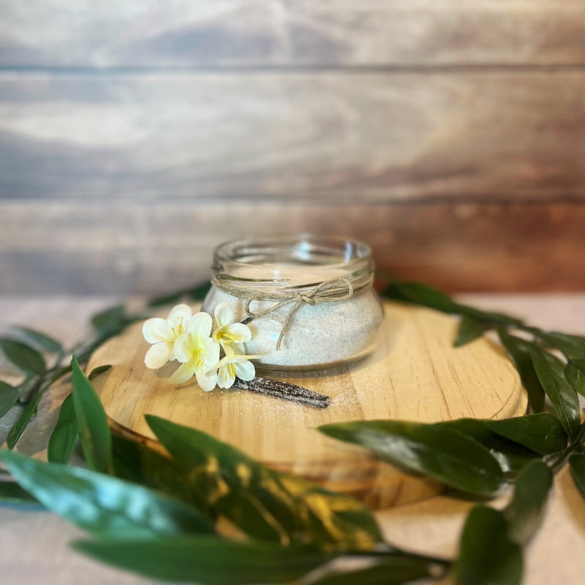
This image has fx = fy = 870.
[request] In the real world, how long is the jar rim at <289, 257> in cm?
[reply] 9.0
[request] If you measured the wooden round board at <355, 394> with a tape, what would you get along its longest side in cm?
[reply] 19.2
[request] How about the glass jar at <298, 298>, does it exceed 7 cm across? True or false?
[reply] True
